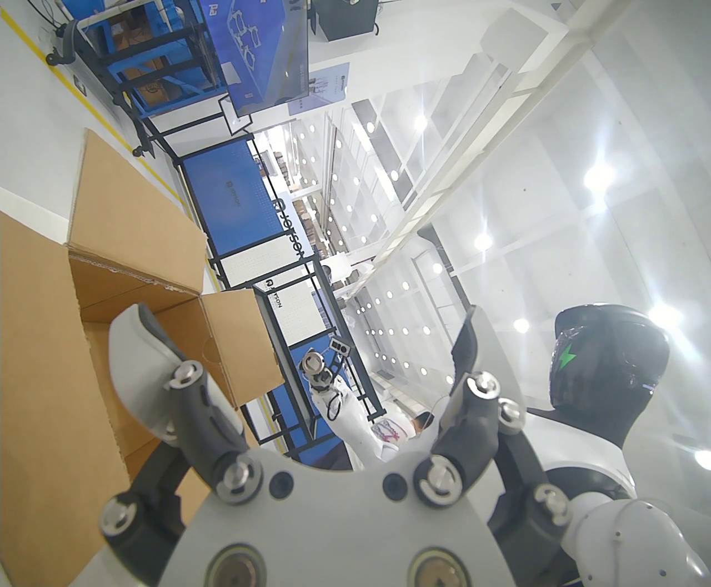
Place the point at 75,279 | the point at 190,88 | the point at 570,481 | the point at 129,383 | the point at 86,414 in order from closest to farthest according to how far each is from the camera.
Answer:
the point at 129,383 → the point at 86,414 → the point at 75,279 → the point at 570,481 → the point at 190,88

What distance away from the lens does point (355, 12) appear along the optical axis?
257.1 centimetres

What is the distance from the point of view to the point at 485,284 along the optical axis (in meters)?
5.177

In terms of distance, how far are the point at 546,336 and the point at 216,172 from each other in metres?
5.617

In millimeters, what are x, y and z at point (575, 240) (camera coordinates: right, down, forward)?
(3563, -864, 3848)

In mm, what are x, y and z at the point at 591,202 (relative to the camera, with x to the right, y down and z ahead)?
(3800, -1446, 3770)

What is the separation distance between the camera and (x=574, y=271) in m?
3.873

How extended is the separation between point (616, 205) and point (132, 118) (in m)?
6.213

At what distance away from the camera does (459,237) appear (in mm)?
5481

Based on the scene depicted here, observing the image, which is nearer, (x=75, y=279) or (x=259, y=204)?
(x=75, y=279)

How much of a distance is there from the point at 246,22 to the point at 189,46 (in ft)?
1.647

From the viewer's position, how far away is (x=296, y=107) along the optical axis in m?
3.473

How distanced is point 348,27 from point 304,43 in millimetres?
971

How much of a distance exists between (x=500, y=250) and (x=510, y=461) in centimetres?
548.4

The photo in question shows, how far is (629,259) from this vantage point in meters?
3.665

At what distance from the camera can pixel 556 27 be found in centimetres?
319.0

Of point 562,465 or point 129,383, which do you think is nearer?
point 129,383

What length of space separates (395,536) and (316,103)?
14.601ft

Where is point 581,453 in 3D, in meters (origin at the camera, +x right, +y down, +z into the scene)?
(0.363, 0.234, 0.370)

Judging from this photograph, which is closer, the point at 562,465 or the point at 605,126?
the point at 562,465

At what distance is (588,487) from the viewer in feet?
1.105

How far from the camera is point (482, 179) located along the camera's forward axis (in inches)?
187.66

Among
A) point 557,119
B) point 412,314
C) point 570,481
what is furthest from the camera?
point 412,314
